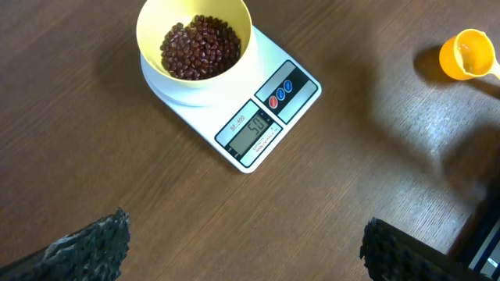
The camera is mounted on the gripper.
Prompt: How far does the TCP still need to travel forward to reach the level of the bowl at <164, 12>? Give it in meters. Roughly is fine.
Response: 0.25 m

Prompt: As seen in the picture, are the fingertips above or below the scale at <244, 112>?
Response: below

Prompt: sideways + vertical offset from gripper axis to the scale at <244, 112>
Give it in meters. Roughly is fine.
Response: 0.01 m left, 0.03 m down

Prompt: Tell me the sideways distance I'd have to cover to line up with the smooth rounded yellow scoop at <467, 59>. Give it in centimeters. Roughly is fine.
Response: 30 cm right

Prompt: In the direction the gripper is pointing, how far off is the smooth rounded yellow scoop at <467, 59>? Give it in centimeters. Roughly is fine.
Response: 29 cm

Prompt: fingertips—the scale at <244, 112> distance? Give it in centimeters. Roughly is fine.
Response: 23 cm

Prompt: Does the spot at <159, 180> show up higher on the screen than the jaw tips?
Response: yes

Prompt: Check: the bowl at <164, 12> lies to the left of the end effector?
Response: yes

